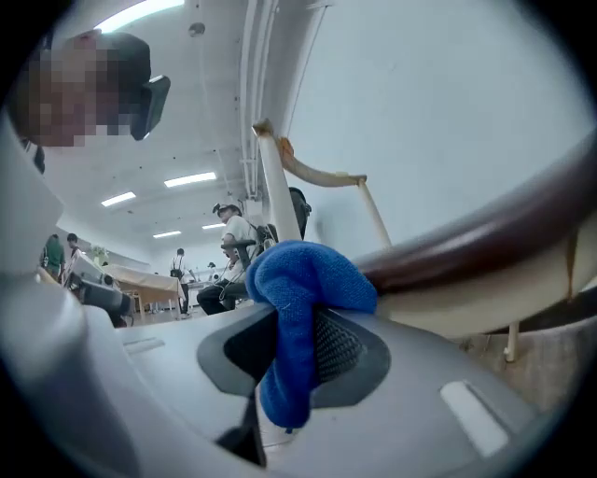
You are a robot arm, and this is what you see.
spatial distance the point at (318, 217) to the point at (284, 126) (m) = 1.53
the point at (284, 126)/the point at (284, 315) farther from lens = point at (284, 126)
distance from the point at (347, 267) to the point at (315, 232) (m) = 1.36
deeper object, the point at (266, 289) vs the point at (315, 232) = point at (315, 232)
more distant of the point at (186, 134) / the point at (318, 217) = point at (186, 134)
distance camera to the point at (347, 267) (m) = 0.10
